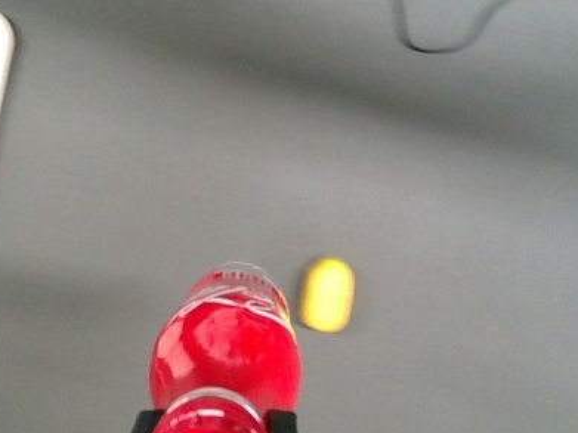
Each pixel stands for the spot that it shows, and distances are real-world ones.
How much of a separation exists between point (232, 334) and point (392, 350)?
0.57 metres

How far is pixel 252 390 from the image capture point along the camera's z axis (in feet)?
0.51

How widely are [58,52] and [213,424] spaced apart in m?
0.61

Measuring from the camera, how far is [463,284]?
2.330ft

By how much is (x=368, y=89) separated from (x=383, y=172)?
97mm

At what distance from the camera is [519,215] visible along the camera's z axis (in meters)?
0.71

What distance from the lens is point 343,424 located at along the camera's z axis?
27.81 inches

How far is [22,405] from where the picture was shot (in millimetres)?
654

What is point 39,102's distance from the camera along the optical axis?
2.068 feet

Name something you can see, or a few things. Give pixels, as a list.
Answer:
- coke bottle (221, 383)

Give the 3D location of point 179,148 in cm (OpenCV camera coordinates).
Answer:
(-12.7, -7.8, 65.4)

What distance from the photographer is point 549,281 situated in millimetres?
724

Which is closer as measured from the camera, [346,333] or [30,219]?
[30,219]

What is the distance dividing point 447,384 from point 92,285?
1.488ft

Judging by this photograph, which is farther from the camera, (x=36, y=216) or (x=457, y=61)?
(x=457, y=61)

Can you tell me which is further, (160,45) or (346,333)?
(346,333)

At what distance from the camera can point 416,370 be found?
0.71 m

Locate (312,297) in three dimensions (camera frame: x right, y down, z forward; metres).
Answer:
(0.026, 0.093, 0.648)
